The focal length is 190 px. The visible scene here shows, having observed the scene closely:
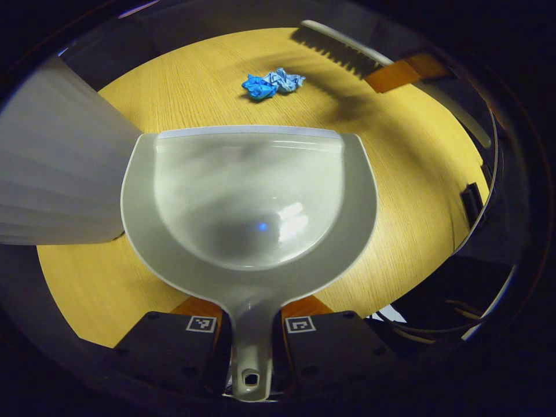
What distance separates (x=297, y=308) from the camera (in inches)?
3.43

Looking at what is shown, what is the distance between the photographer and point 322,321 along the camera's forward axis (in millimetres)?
71

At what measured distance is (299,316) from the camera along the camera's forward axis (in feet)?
0.26

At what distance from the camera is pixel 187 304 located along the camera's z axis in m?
0.09

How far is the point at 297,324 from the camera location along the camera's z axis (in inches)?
2.73

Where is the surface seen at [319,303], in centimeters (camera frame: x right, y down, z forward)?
(2.6, 6.2, 9.2)

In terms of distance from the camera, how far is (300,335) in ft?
0.20

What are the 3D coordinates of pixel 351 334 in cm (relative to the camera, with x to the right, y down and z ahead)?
(3.6, 6.1, 5.7)

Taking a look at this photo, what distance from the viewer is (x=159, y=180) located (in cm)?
12.7

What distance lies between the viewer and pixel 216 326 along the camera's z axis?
6.3 centimetres
